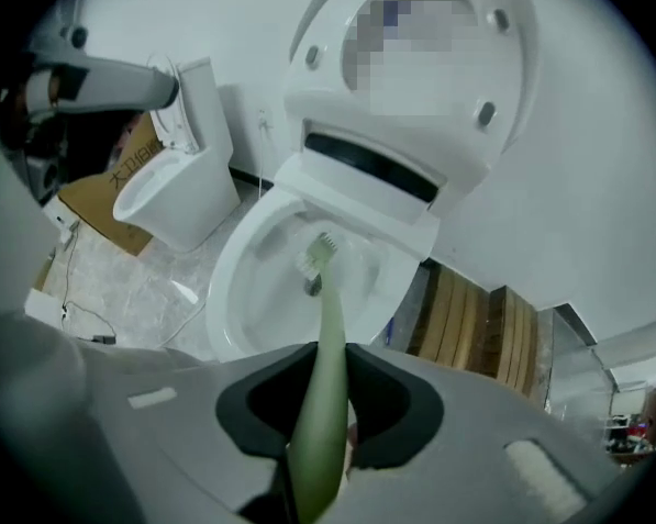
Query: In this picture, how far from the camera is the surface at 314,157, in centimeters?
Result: Roughly 33.5cm.
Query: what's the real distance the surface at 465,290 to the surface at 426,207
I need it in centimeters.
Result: It's about 64.5cm.
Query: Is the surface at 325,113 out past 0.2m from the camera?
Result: Yep
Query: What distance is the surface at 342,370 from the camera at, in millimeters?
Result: Maybe 92mm.
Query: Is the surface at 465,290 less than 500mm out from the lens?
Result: Nope
